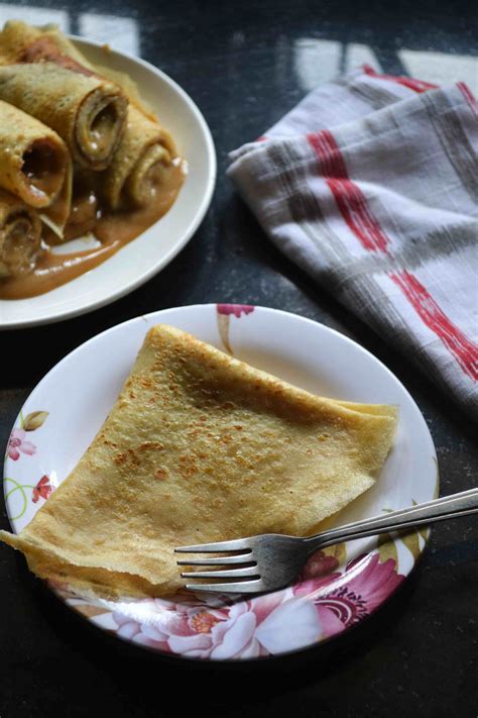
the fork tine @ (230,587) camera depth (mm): 543
